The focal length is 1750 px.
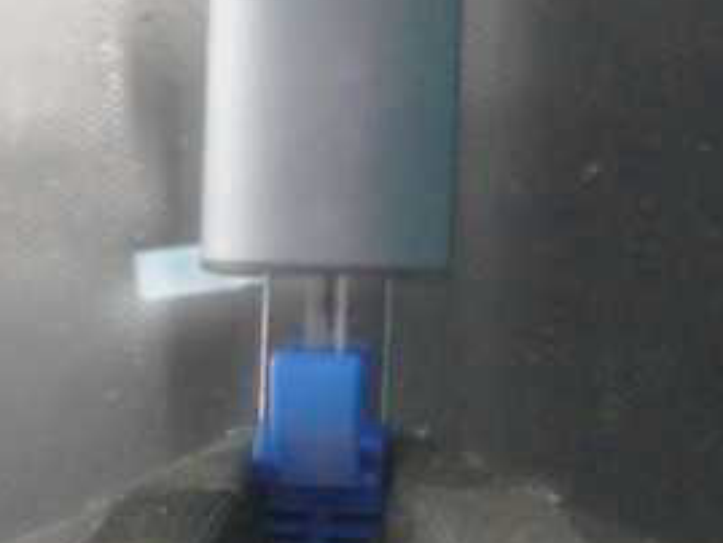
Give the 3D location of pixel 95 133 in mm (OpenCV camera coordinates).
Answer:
(-32, -17, 213)

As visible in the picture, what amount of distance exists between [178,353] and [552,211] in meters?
0.047

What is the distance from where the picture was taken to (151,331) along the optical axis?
20.6cm

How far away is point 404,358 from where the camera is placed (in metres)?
0.204

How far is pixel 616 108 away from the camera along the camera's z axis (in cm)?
21.1

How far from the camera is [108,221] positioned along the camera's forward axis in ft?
0.688

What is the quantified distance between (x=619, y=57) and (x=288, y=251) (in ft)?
0.244

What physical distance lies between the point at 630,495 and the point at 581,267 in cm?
2.7

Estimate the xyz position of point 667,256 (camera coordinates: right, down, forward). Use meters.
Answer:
(0.036, -0.002, 0.206)

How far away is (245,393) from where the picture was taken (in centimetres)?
20.3

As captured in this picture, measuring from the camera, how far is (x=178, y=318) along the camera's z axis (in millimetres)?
206

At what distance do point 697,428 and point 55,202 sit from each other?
0.080m

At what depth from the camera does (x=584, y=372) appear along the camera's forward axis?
203 mm

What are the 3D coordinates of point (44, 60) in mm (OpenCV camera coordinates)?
(-39, -26, 215)

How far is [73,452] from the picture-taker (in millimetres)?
203

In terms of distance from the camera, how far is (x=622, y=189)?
0.208m
